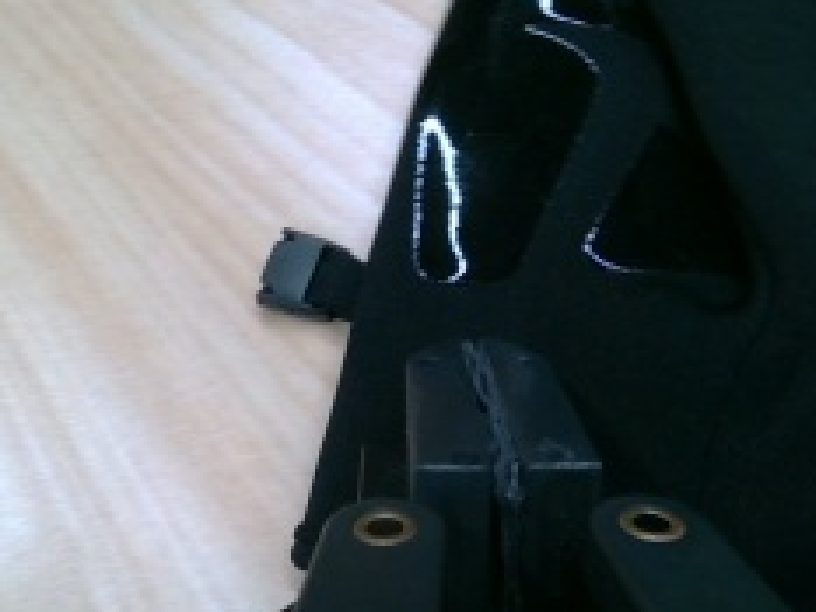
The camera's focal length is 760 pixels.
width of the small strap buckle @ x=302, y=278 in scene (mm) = 13
